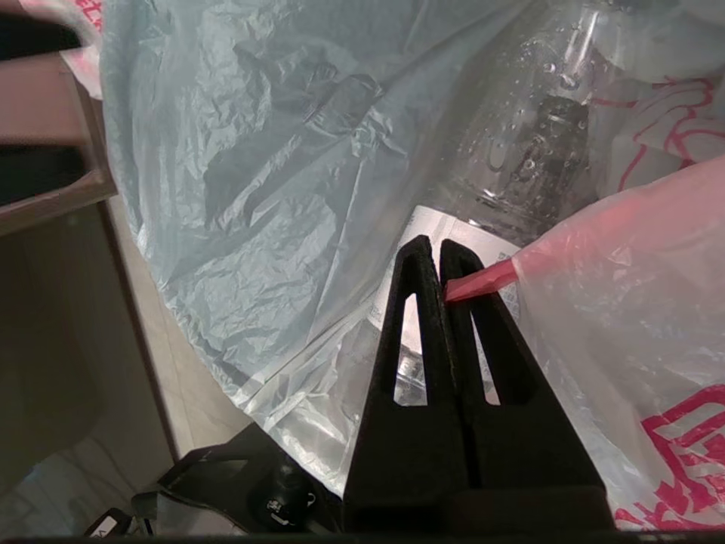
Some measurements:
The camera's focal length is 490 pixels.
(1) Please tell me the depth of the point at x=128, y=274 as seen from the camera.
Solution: approximately 859 millimetres
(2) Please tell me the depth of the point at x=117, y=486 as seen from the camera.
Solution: approximately 1036 millimetres
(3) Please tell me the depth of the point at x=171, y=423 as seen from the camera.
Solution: approximately 1032 millimetres
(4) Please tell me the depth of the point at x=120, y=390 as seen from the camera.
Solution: approximately 946 millimetres
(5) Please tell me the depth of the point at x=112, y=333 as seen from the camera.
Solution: approximately 887 millimetres
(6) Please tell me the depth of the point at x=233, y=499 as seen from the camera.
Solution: approximately 401 millimetres
